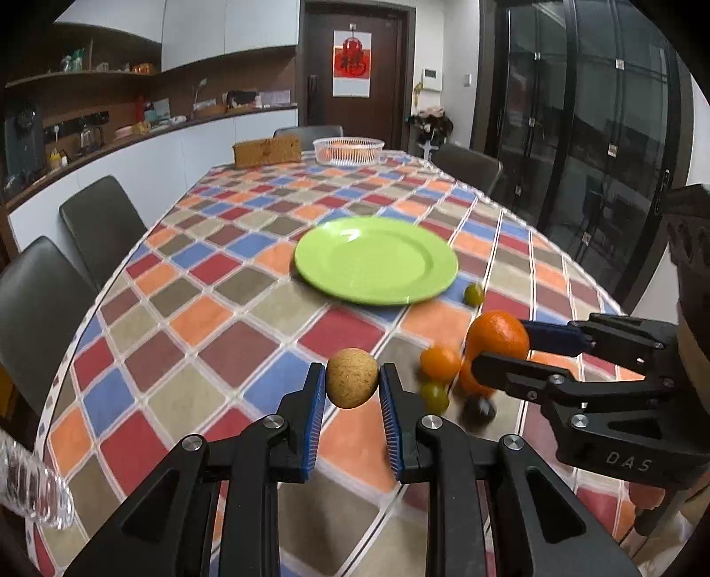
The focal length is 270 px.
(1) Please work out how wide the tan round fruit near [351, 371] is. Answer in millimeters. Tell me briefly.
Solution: That'd be about 22 millimetres.
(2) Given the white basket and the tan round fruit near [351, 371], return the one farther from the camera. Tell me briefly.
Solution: I'd go with the white basket.
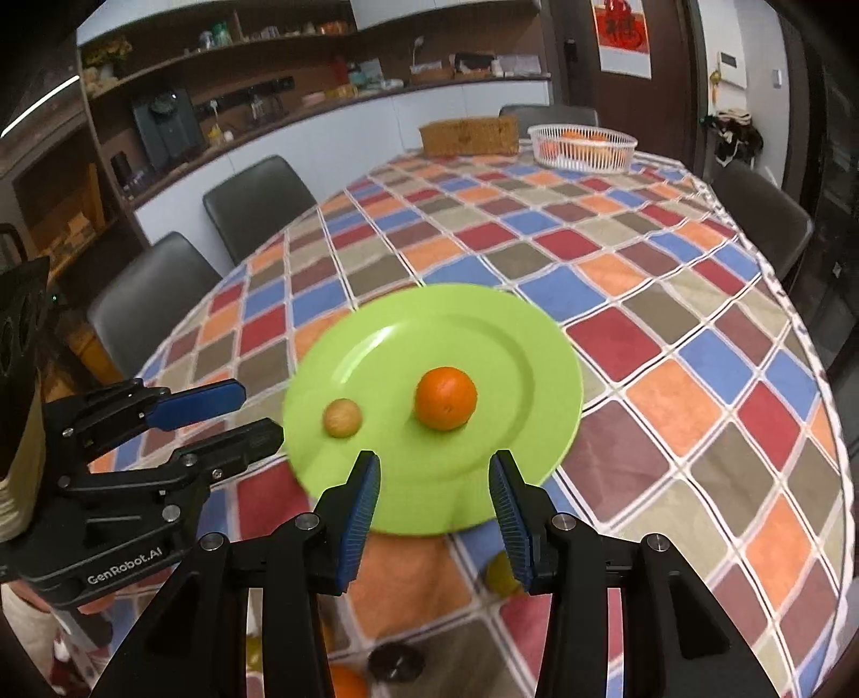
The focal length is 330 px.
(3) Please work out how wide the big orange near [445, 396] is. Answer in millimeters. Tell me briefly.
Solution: That'd be about 39 millimetres.
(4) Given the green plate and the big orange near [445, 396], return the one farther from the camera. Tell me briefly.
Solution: I'd go with the green plate.
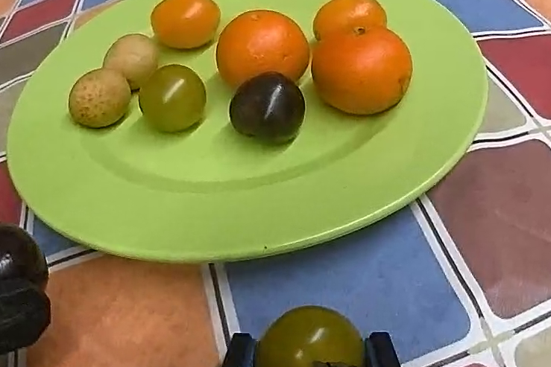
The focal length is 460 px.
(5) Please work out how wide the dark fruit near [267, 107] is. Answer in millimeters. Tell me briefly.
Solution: That'd be about 28 millimetres.
